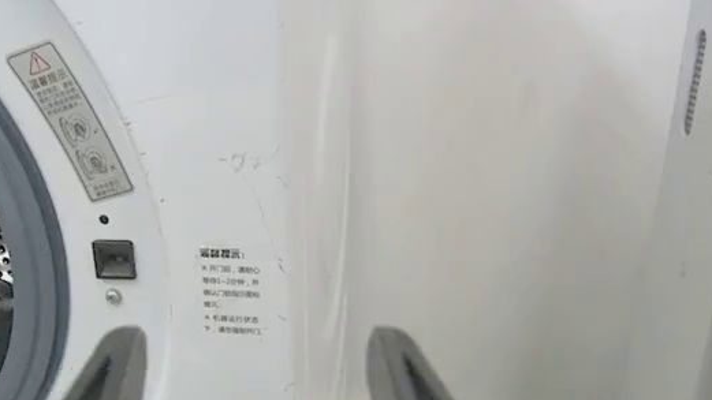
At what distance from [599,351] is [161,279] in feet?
2.28

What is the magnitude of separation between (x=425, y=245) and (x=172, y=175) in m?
0.59

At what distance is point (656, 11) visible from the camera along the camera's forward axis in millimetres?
796

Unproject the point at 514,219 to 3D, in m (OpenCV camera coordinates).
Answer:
(0.186, 0.025, 0.856)

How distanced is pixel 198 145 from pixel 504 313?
2.156 feet

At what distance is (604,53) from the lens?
31.75 inches

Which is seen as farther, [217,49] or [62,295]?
[62,295]

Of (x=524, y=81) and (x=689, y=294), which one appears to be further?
(x=524, y=81)

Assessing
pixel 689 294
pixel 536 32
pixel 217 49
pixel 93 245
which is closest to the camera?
pixel 217 49

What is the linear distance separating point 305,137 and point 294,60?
0.06 m

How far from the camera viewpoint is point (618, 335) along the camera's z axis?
88.3cm

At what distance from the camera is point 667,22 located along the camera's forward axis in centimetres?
79.8

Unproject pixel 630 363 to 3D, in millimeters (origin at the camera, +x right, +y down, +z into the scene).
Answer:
(272, 165, 706)

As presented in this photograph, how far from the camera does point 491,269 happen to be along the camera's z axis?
87.7 centimetres

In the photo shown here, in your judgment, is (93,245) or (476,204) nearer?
(93,245)

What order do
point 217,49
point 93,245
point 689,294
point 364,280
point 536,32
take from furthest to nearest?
point 364,280 → point 536,32 → point 689,294 → point 93,245 → point 217,49

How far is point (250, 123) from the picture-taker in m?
0.31

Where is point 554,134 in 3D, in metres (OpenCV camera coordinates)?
(0.219, -0.070, 0.828)

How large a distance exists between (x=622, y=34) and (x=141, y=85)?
0.63 metres

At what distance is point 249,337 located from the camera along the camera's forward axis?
0.34m

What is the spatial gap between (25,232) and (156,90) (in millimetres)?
116

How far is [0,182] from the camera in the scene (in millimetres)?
338

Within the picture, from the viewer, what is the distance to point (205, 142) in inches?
12.28
